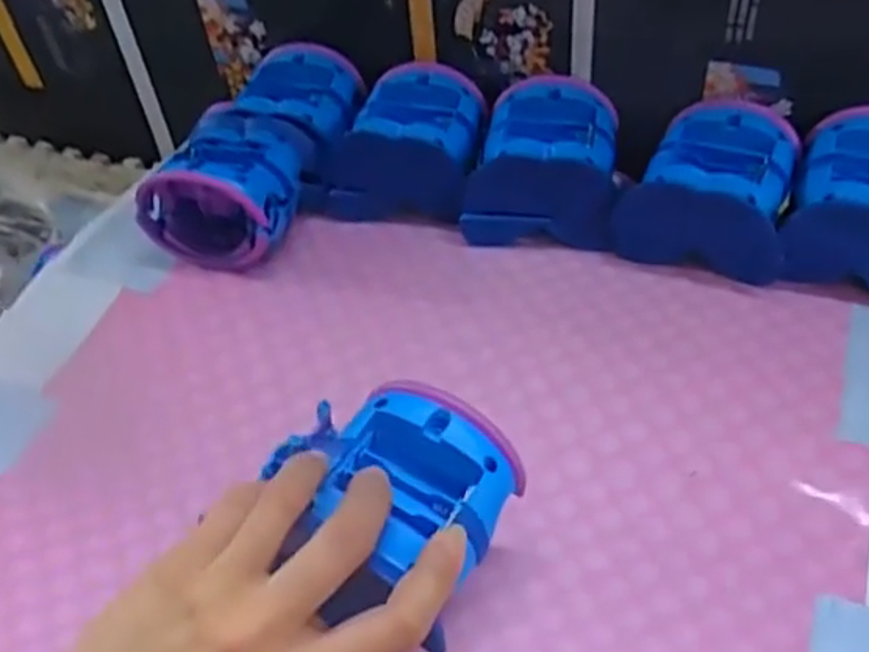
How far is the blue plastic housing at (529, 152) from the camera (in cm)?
54.5
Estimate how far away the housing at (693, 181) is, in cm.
51.6
